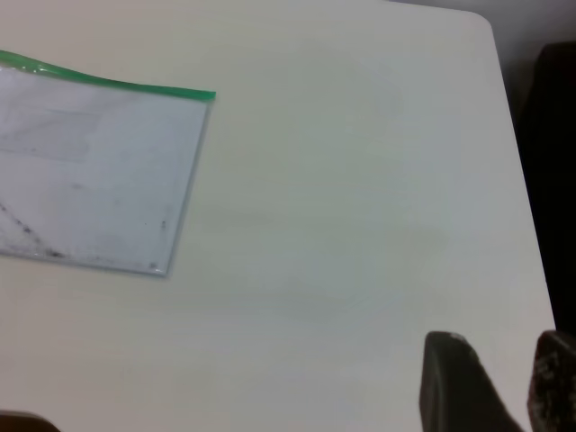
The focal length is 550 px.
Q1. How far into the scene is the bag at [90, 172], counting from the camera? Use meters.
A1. roughly 0.556 meters

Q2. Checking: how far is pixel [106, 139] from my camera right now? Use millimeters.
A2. roughly 579 millimeters

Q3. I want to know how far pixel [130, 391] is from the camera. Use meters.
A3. roughly 0.448 meters

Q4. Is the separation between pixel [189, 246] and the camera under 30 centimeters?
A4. nope

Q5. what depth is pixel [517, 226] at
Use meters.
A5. roughly 0.573 meters

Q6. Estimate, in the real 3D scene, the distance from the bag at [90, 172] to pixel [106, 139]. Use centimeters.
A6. roughly 4.4 centimeters

